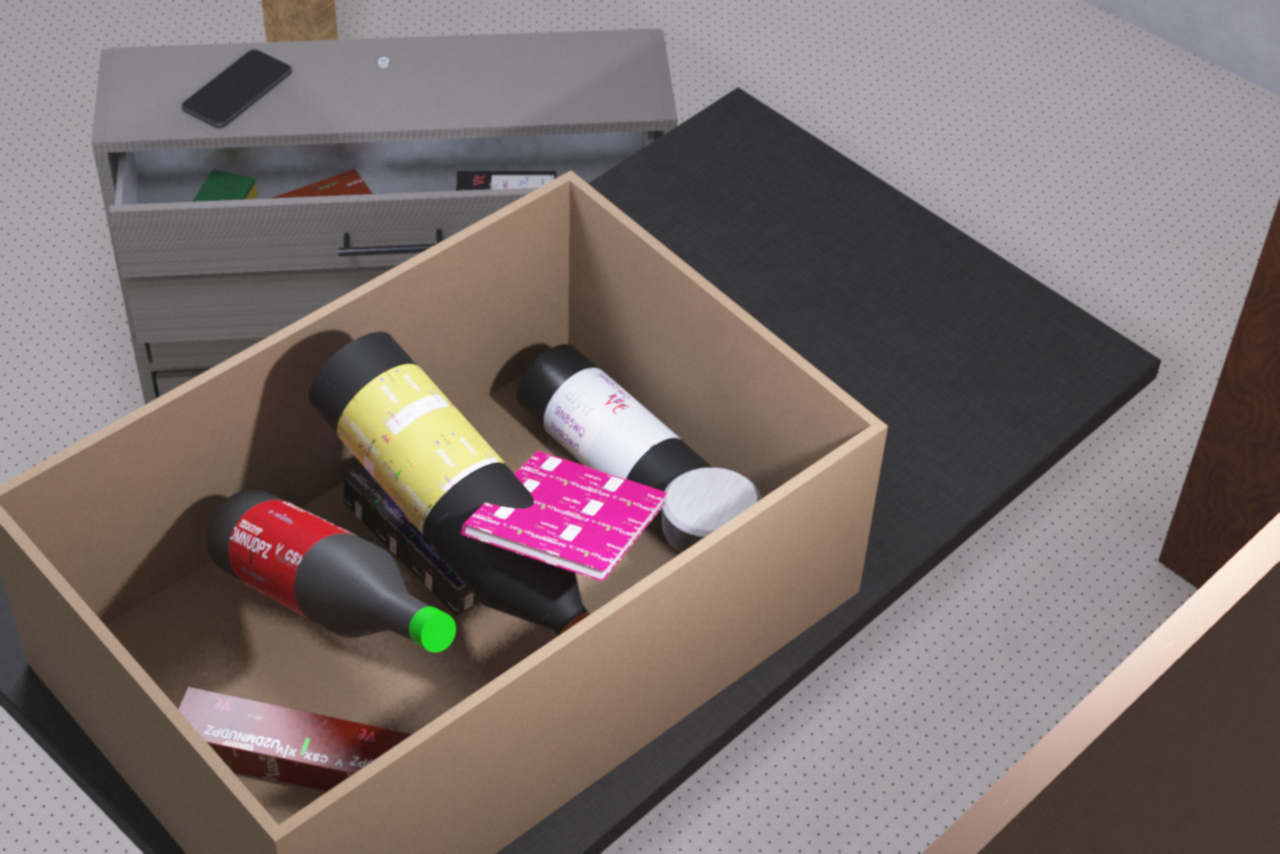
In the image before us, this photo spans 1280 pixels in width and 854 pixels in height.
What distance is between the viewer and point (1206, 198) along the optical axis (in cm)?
371.3

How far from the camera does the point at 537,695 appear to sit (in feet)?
5.393

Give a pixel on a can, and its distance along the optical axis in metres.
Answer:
(704,504), 1.868 metres

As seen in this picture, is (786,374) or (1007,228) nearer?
(786,374)

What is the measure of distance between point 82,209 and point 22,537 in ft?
6.662

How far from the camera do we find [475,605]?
1918 mm

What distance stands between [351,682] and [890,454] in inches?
21.68

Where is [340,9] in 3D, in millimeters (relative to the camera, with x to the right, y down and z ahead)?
(-543, -757, 3980)

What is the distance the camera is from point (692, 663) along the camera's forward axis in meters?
1.797

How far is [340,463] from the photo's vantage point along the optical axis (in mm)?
1986

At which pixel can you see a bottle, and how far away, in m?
[439, 475], 1.743 m

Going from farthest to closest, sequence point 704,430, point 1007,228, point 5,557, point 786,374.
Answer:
point 1007,228
point 704,430
point 786,374
point 5,557

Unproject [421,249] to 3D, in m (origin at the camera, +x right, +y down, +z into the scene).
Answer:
(-0.269, -0.218, 2.700)

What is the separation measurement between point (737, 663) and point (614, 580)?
0.148 meters

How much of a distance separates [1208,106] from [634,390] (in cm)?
213.8

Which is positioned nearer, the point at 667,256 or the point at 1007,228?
the point at 667,256

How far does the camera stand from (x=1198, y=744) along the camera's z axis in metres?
1.404

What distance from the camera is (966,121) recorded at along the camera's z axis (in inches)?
150.66

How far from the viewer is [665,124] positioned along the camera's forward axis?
9.090 ft
